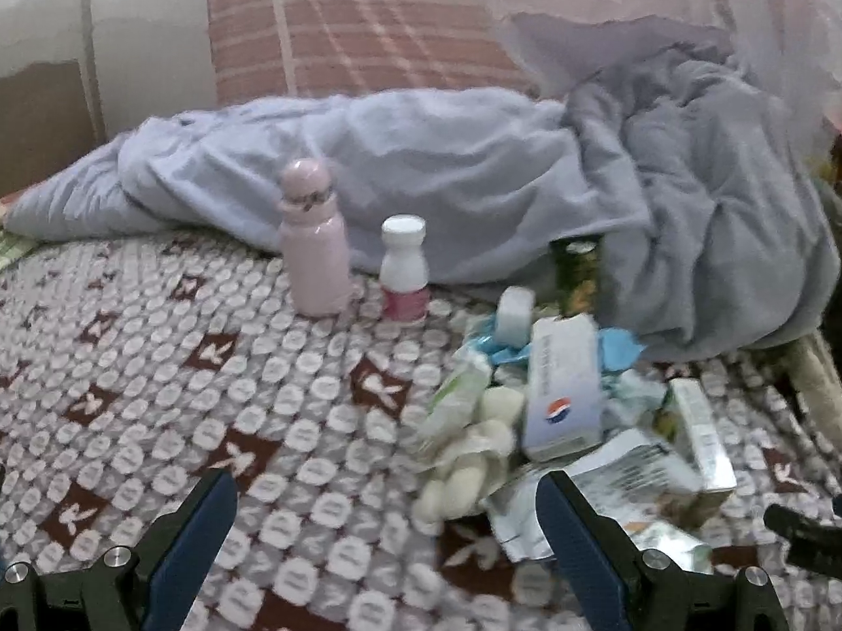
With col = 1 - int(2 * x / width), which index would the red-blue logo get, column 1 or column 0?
Column 0.
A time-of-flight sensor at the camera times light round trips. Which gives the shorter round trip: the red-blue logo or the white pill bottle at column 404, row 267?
The red-blue logo.
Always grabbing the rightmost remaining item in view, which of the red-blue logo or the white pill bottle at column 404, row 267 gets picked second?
The white pill bottle.
